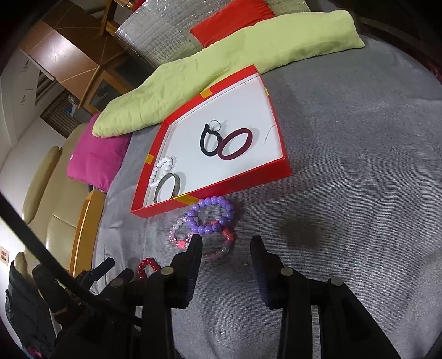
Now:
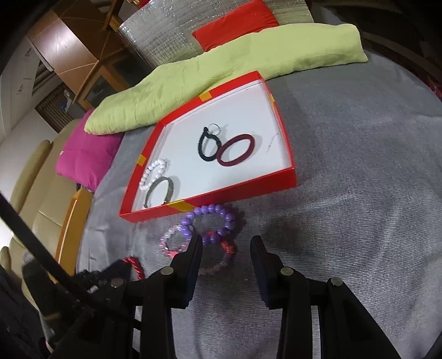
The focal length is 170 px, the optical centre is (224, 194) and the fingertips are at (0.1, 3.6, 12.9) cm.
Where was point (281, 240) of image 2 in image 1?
[276, 227]
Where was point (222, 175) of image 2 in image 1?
[223, 168]
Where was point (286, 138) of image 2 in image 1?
[279, 130]
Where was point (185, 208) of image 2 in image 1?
[191, 201]
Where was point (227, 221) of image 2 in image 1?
[227, 210]
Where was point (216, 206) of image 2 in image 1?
[218, 198]
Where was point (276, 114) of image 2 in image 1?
[271, 107]
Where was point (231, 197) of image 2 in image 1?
[230, 188]
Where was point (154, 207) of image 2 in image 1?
[162, 202]
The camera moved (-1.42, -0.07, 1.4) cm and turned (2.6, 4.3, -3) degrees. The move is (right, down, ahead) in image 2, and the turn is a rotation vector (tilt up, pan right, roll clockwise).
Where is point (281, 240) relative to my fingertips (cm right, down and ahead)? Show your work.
In image 1: (276, 227)
Lens distortion: too large to triangulate
Depth by eye ≈ 13.6 cm
Right of the camera ≈ 4.9 cm
Down from the camera ≈ 3.9 cm
From the fingertips = (right, down, depth) - fingertips = (4.9, 3.9, 13.6) - (0.1, 3.6, 12.9) = (4.8, 0.3, 0.7) cm
Would closing now pinch that exact spot? maybe
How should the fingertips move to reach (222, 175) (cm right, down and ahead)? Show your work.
In image 1: (223, 168)
Lens distortion: small
With the camera's turn undone = (223, 168) rotated by (-2.6, -4.3, 3) degrees = (211, 175)
Disparity in x = 211 - 222 = -11 px
Pixels from centre = 211 - 224 = -13 px
Depth = (focal length × move right - pixels from centre × move ahead) / disparity = (170 × (-1.42) - (-13) × 1.4) / (-11) = (-241.4 - (-18.2)) / (-11) = -223.2 / (-11) = 20.3 cm
Right of the camera = (x - centre x) × depth / focal length = (222 - 224) × 20.3 / 170 = -0.2 cm
Down from the camera = (y - centre y) × depth / focal length = (175 - 194) × 20.3 / 170 = -2.3 cm
From the fingertips = (right, down, depth) - fingertips = (-0.2, -2.3, 20.3) - (0.1, 3.6, 12.9) = (-0.3, -5.9, 7.4) cm
Would closing now pinch that exact spot? no
